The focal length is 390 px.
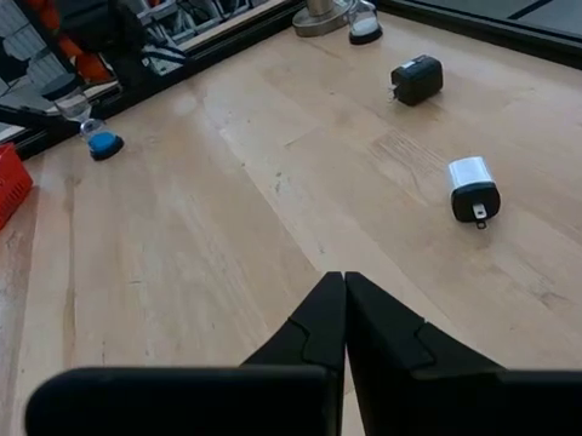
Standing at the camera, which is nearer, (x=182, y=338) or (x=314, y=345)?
(x=314, y=345)

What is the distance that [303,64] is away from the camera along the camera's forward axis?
1.752ft

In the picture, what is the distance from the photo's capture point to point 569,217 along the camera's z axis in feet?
0.801

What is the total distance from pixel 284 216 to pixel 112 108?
42.6 centimetres

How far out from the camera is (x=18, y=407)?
0.280 meters

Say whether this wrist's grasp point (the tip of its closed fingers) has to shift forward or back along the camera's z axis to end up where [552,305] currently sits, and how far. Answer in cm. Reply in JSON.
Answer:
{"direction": "forward", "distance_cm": 10.1}

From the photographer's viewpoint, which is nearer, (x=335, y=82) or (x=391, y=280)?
(x=391, y=280)

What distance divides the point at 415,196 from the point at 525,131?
108 mm

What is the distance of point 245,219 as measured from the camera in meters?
0.345

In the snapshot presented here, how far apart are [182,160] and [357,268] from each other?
0.268 meters

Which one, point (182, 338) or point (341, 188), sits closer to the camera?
point (182, 338)

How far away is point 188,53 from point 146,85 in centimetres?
9.7

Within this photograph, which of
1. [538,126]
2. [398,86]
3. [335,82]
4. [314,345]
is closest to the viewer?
[314,345]

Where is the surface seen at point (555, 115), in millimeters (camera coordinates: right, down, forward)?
(215, -83, 311)

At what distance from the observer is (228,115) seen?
49.5cm

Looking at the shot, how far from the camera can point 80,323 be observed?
319 millimetres

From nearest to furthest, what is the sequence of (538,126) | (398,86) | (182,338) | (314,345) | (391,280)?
1. (314,345)
2. (391,280)
3. (182,338)
4. (538,126)
5. (398,86)

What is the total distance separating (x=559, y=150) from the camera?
285mm

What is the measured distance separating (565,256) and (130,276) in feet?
1.058

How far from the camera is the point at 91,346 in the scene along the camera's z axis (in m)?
0.299

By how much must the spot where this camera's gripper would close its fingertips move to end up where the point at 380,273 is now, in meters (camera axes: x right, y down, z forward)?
(0.045, 0.017, 0.153)

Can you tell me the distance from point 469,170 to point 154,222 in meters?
0.283

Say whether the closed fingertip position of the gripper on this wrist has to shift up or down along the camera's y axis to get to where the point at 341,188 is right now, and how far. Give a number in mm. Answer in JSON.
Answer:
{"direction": "up", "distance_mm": 45}

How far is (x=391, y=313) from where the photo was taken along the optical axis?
7.7 cm

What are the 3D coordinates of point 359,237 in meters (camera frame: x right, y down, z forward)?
(0.050, 0.015, 0.289)

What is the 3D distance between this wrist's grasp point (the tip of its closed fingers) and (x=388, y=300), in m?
0.025

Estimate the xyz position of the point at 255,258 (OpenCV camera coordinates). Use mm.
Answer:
(-28, 32, 308)
